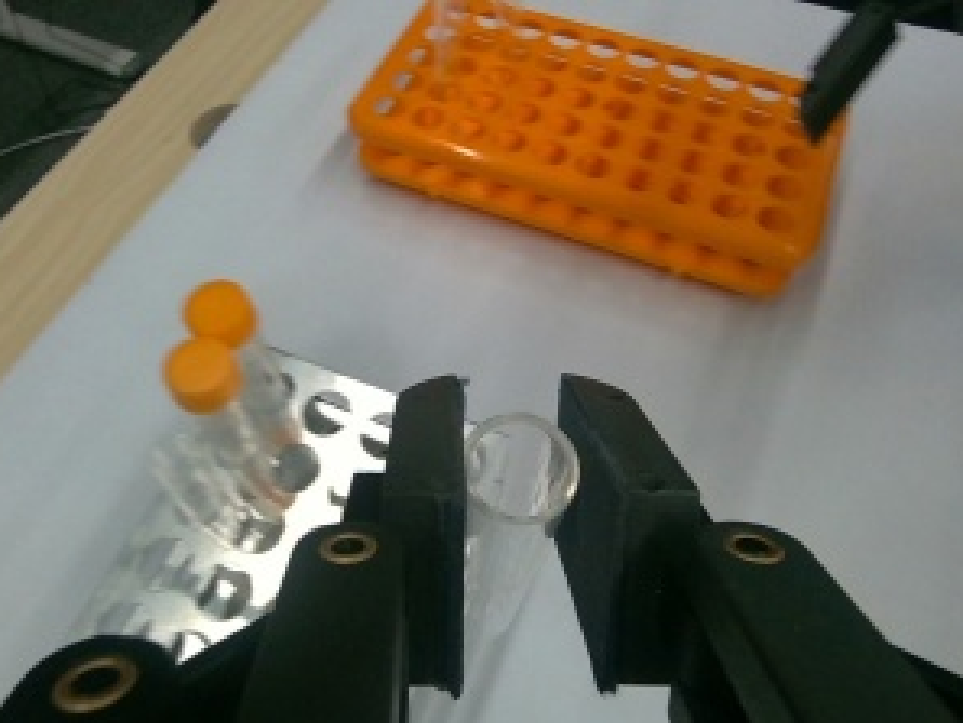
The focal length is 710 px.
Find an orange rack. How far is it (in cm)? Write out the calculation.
Pixel: (617, 137)
Endpoints: (378, 70), (829, 203)
Apparent span = sqrt((829 - 378)^2 + (203 - 70)^2) = 470 px
Actual span: about 24.1 cm
Distance from the camera = focal length * actual span / apparent span = 710 * 24.1 / 470 = 36.4 cm
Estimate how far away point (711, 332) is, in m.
0.356
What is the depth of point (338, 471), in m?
0.243
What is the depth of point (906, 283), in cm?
36.8
